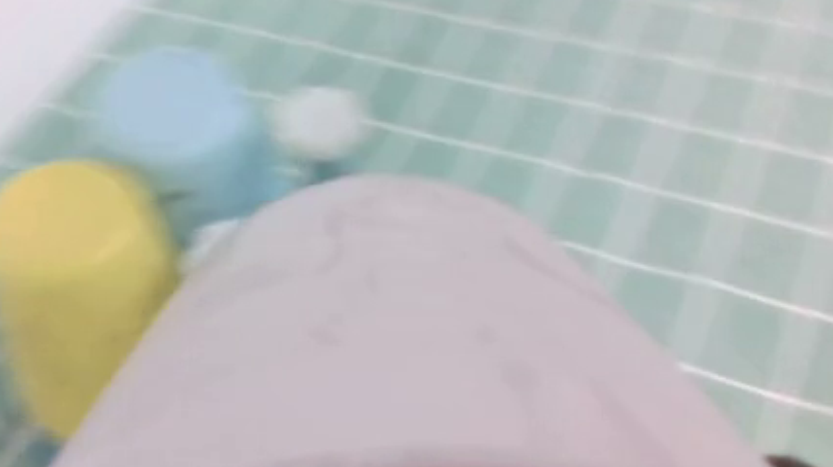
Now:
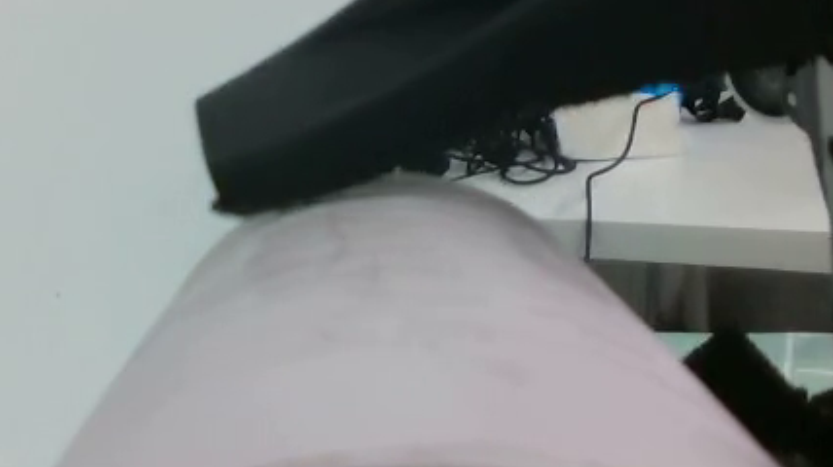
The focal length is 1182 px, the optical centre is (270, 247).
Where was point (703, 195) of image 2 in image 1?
out of view
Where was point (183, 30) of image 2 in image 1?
out of view
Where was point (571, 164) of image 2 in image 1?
out of view
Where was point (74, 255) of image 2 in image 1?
out of view
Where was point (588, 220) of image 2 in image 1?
out of view
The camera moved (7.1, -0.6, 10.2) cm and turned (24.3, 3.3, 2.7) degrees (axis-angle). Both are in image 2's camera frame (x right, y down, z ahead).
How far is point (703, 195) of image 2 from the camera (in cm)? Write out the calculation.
Match in image 1: out of view, so can't triangulate
Depth ≈ 89.0 cm
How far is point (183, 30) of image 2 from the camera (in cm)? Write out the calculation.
Match in image 1: out of view, so can't triangulate
Depth ≈ 63.4 cm
